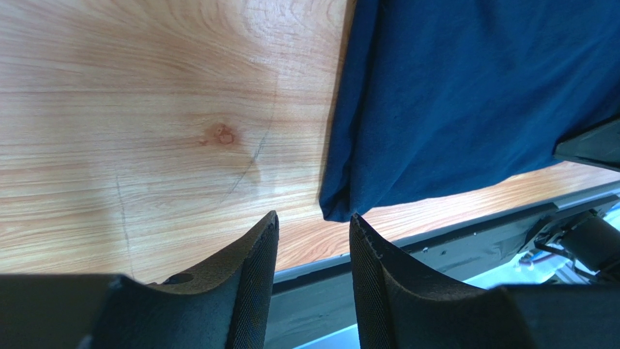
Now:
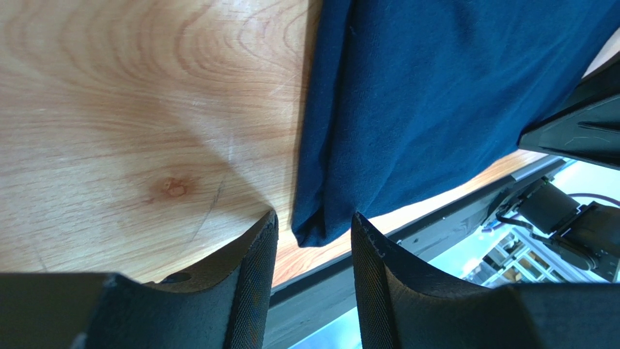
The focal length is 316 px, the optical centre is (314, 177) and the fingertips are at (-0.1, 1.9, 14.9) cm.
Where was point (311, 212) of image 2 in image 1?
[338, 186]
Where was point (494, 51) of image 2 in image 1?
[518, 44]
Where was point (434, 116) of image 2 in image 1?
[461, 106]
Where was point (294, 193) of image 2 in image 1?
[324, 165]
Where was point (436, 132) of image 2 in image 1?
[462, 124]
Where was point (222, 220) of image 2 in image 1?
[259, 178]
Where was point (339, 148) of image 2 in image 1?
[367, 117]
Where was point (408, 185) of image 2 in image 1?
[433, 176]
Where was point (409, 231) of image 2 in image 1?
[437, 241]
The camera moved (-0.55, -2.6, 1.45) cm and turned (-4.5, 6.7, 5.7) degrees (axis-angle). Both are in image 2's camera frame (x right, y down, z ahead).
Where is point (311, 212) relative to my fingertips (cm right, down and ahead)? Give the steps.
Match in image 1: (338, 186)
Lens distortion: small
With the camera's turn undone = (338, 186) rotated by (4.5, -6.7, -5.7) degrees = (301, 161)
Disparity in y = 161 - 212 = -51 px
Pixels from centre = 161 - 177 = -16 px
Depth = (focal length * move down - pixels from centre * move ahead) / disparity = (316 * (-2.6) - (-16) * 1.45) / (-51) = (-821.6 - (-23.2)) / (-51) = -798.4 / (-51) = 15.7 cm
Right of the camera = (x - centre x) * depth / focal length = (311 - 314) * 15.7 / 316 = -0.1 cm
Down from the camera = (y - centre y) * depth / focal length = (212 - 177) * 15.7 / 316 = 1.7 cm
Offset = (right, down, depth) - fingertips = (-0.1, 1.7, 15.7) - (-0.1, 1.9, 14.9) = (0.0, -0.2, 0.8) cm
Would closing now pinch that exact spot? maybe
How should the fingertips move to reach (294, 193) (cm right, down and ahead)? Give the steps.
Match in image 1: (324, 165)
Lens distortion: small
With the camera's turn undone = (324, 165) rotated by (4.5, -6.7, -5.7) degrees = (284, 141)
Disparity in y = 141 - 193 = -52 px
Pixels from centre = 141 - 177 = -36 px
Depth = (focal length * move down - pixels from centre * move ahead) / disparity = (316 * (-2.6) - (-36) * 1.45) / (-52) = (-821.6 - (-52.2)) / (-52) = -769.4 / (-52) = 14.8 cm
Right of the camera = (x - centre x) * depth / focal length = (294 - 314) * 14.8 / 316 = -0.9 cm
Down from the camera = (y - centre y) * depth / focal length = (193 - 177) * 14.8 / 316 = 0.7 cm
Offset = (right, down, depth) - fingertips = (-0.9, 0.7, 14.8) - (-0.1, 1.9, 14.9) = (-0.8, -1.2, -0.1) cm
Would closing now pinch that exact spot? maybe
